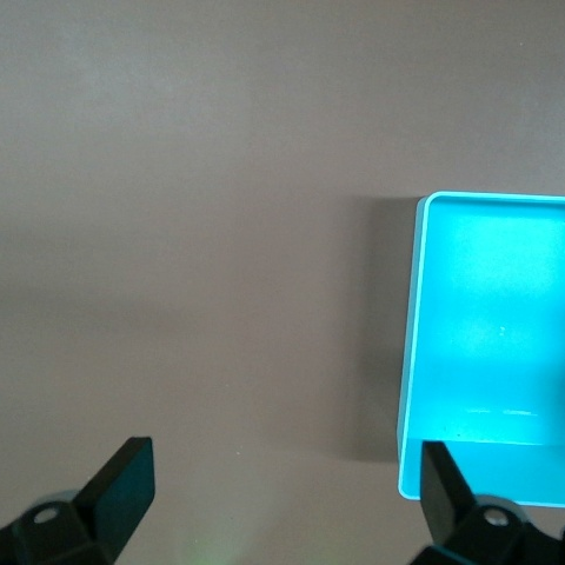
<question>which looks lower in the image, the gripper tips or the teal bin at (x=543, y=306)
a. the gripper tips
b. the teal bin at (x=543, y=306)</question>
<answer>a</answer>
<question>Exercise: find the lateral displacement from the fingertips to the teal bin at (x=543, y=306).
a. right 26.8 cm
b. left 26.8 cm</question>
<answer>a</answer>
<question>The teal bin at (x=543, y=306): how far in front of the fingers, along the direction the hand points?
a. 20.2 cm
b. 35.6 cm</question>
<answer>b</answer>
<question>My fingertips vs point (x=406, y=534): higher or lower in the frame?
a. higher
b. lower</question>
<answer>a</answer>
